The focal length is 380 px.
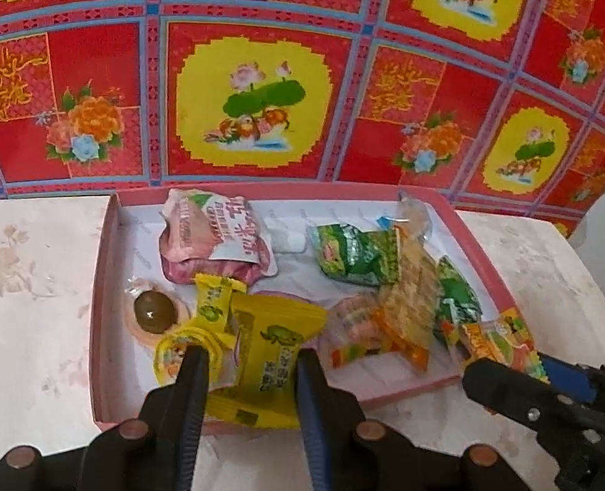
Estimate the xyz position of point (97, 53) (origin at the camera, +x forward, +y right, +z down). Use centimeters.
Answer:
(20.2, -13.3, -13.3)

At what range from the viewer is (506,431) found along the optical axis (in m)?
0.21

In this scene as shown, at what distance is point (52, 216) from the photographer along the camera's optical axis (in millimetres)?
251

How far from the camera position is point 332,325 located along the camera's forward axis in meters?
0.22

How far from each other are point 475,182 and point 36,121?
1.347ft

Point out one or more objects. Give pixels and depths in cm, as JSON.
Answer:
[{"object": "red patterned cloth", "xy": [262, 25], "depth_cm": 22.2}, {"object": "yellow snack packet", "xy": [270, 346], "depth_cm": 11.4}, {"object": "pink tray", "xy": [100, 308], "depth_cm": 18.5}, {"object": "small yellow sachet", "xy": [214, 303], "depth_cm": 20.7}, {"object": "pink pouch", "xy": [219, 234], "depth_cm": 23.4}]

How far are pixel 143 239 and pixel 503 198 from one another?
38.0cm

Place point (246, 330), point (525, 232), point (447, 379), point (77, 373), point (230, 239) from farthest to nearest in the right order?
1. point (525, 232)
2. point (230, 239)
3. point (447, 379)
4. point (77, 373)
5. point (246, 330)

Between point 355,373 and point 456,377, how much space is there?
0.210 ft

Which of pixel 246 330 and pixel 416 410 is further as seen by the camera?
pixel 416 410

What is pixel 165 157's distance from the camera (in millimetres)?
277

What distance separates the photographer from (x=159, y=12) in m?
0.20

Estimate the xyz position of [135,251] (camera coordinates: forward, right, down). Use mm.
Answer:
(244, -116, 4)

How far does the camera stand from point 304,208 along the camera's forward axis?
0.30 meters

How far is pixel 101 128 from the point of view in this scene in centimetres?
24.3

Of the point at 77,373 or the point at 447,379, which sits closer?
the point at 77,373

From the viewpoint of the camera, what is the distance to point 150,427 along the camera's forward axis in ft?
0.23

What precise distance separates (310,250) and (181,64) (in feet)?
0.54
